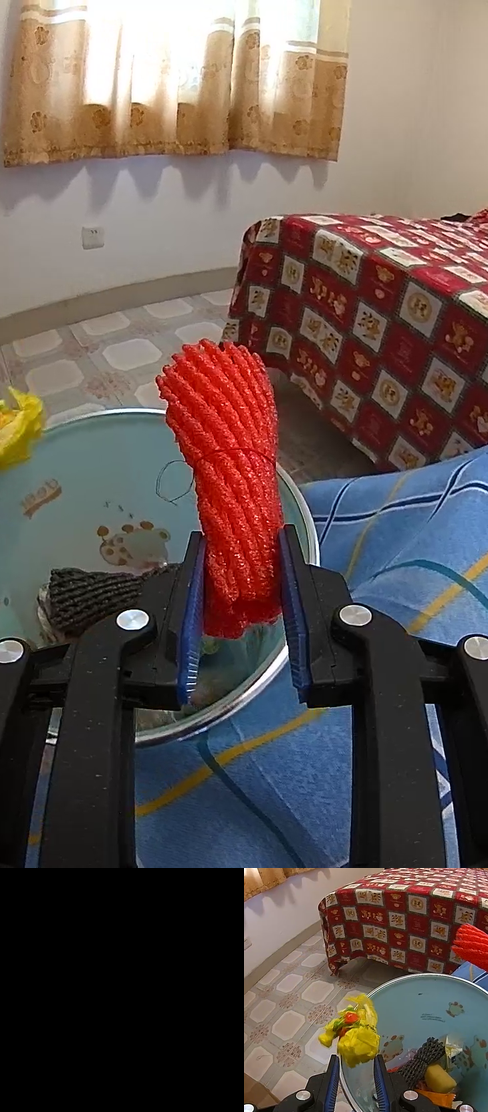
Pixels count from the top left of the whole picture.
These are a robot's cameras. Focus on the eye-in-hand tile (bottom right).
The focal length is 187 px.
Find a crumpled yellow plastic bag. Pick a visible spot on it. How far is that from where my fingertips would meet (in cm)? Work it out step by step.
Where the fingertips would meet: at (355, 1063), depth ≈ 13.1 cm
Crumpled yellow plastic bag: at (355, 1039), depth ≈ 10.5 cm
Ahead = object depth − fingertip depth = 10.5 − 13.1 = -2.6 cm
Right of the fingertips ≈ 0.0 cm
Down from the fingertips ≈ -2.1 cm
Total distance = √(ahead² + right² + down²) = √((-2.6)² + 0.0² + (-2.1)²) = 3.3 cm
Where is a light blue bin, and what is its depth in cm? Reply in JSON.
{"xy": [433, 997], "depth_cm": 27.0}
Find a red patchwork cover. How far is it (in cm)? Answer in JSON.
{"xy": [415, 906], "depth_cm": 63.3}
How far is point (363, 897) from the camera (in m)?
0.724
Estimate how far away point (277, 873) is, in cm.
108.5
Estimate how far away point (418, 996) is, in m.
0.273
